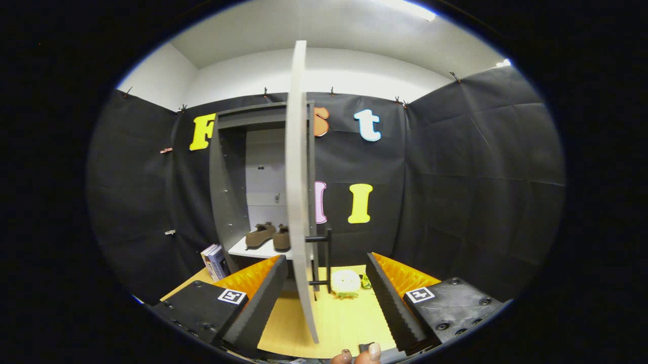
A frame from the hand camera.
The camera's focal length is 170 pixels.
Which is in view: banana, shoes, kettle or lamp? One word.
Shoes
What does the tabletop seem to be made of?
It seems to be made of light-coloured wood.
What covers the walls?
Black sheets of material hang over the lower part of the walls.
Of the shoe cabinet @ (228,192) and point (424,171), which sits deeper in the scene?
point (424,171)
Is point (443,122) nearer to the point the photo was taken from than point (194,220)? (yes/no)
Yes
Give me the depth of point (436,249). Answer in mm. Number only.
693
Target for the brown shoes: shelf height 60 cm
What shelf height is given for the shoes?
60 cm
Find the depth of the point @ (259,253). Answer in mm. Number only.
553
